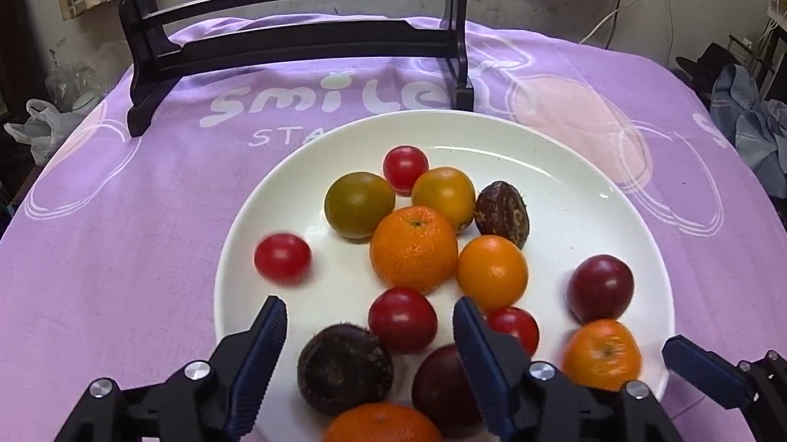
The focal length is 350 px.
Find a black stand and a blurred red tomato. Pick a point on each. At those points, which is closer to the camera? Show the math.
Black stand: at (295, 34), depth ~ 31.3 cm
Blurred red tomato: at (283, 257), depth ~ 17.2 cm
Depths: 17.2 < 31.3
Closer: blurred red tomato
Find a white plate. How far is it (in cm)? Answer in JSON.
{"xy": [571, 163], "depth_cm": 21.5}
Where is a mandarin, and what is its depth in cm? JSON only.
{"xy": [603, 354], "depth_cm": 12.1}
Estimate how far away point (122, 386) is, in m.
0.144
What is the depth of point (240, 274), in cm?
16.8
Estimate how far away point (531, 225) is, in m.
0.207
